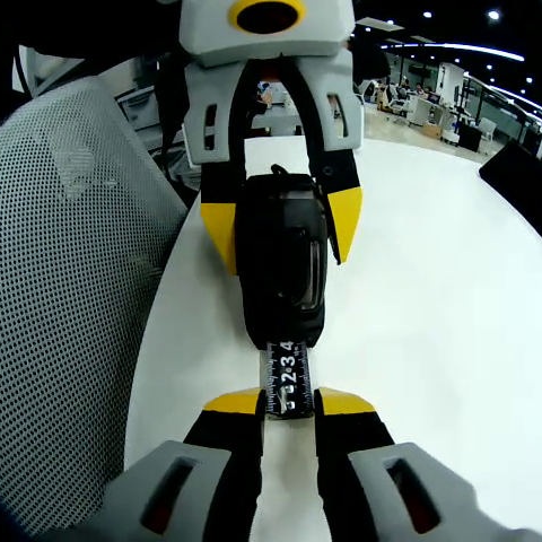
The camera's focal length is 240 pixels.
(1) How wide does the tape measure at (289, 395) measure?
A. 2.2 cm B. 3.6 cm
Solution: A. 2.2 cm
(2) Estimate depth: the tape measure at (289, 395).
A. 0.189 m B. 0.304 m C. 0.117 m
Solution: C. 0.117 m
